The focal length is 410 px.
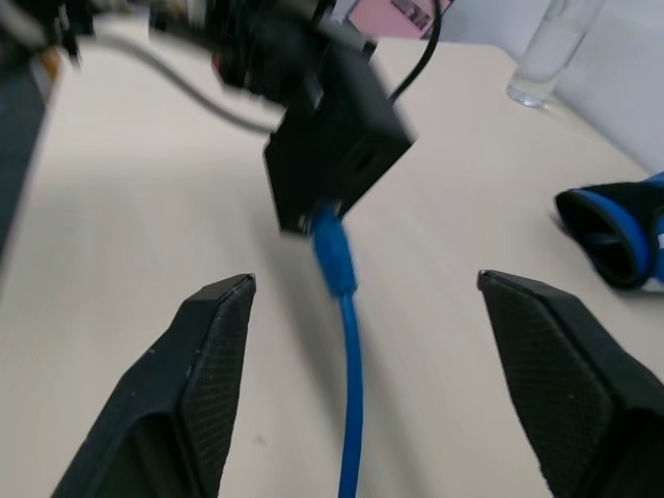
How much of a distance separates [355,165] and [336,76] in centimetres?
3.8

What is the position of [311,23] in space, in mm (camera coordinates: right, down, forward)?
(-7, -101, 182)

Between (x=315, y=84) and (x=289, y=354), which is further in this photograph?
(x=289, y=354)

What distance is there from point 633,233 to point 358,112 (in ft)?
1.07

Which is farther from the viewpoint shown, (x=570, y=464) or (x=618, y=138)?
(x=618, y=138)

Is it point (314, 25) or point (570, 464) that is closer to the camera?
point (570, 464)

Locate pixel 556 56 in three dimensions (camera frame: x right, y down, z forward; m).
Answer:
(0.328, -0.274, 0.578)

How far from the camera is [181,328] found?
0.233ft

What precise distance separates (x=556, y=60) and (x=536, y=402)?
0.66m

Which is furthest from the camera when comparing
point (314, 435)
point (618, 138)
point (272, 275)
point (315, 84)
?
point (618, 138)

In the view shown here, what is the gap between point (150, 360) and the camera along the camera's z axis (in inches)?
2.55

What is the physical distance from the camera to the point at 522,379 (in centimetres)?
8.2

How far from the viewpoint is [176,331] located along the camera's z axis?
0.230 ft

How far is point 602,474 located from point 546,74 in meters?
0.67

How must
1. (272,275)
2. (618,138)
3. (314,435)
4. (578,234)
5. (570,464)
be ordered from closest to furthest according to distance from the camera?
1. (570,464)
2. (314,435)
3. (272,275)
4. (578,234)
5. (618,138)

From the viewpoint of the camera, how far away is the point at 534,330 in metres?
0.08

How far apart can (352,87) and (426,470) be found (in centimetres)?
21.8

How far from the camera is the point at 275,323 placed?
29.7 centimetres

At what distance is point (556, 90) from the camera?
0.66 metres

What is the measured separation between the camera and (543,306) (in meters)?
0.07

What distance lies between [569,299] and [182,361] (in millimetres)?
69

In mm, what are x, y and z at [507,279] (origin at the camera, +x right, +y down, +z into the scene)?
(40, 7, 90)

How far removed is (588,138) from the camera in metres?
0.62
